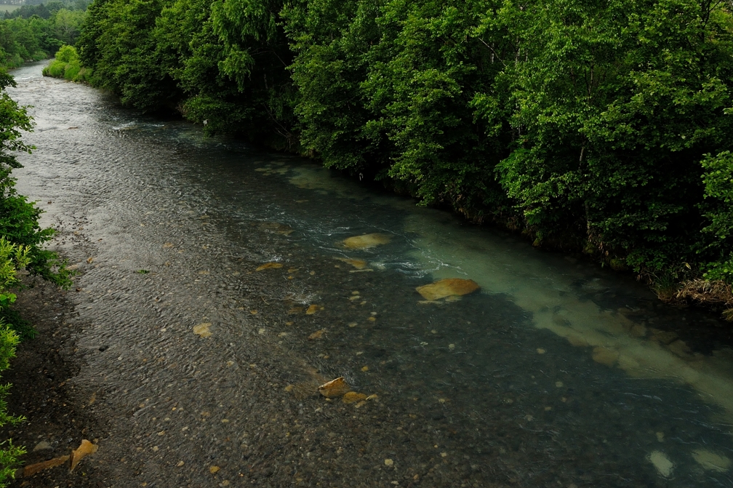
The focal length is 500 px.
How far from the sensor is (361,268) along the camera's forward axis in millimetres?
16032

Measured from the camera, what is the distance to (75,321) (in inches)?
503

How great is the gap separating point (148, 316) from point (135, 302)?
922mm

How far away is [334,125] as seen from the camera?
23871 millimetres

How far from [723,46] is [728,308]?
6605 mm

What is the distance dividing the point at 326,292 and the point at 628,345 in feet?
26.1

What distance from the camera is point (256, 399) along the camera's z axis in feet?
33.5

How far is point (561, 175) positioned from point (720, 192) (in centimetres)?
435

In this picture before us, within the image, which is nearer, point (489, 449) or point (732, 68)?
point (489, 449)

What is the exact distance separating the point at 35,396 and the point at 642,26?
16700 millimetres

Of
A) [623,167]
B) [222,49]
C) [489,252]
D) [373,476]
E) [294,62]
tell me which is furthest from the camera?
[222,49]

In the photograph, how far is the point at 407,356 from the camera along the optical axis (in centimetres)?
1177

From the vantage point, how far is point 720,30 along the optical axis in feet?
40.8

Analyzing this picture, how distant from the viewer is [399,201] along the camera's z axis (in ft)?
73.7

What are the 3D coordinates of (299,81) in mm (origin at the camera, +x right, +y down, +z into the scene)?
(-3206, -7729, 23901)

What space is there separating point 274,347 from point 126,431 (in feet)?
11.9

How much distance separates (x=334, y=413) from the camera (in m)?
9.88

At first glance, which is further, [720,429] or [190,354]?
[190,354]

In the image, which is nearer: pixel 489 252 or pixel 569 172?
pixel 569 172

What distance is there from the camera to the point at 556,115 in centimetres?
1404

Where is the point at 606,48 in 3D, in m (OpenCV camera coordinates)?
(6.68, -5.44, 13.94)

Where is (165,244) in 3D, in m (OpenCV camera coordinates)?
(-6.98, 0.00, 17.42)

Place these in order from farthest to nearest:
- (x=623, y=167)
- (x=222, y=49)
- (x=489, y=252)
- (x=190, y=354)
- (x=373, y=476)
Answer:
(x=222, y=49)
(x=489, y=252)
(x=623, y=167)
(x=190, y=354)
(x=373, y=476)
